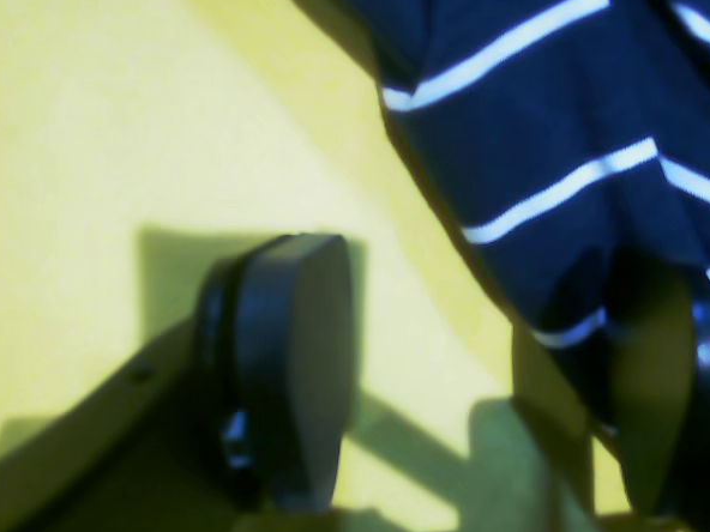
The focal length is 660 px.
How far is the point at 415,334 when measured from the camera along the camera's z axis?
5.55 inches

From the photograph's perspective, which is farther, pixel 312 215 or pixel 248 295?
pixel 312 215

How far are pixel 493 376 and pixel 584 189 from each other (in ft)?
0.16

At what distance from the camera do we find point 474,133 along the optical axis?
0.12 metres

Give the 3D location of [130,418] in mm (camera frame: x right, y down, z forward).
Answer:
(-24, 17, 75)

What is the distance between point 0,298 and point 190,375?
59 millimetres

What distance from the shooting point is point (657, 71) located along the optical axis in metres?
0.12

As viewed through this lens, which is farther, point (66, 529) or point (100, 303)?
point (100, 303)

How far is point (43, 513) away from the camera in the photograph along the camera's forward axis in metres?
0.06

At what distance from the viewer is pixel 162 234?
0.13 meters

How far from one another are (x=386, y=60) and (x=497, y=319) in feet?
0.19

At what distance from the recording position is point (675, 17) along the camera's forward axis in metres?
0.12

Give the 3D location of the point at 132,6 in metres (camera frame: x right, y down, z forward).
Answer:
(-0.036, -0.043, 0.120)

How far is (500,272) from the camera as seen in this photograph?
5.08 inches

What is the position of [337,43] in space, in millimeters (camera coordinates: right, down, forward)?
(-2, -41, 127)

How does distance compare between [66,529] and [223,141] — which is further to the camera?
[223,141]

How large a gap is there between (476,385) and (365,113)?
6.4 centimetres

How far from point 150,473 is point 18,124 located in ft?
0.24

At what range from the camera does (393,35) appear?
0.12 meters

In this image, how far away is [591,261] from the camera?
4.81 inches

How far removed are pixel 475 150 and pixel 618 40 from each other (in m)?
0.04
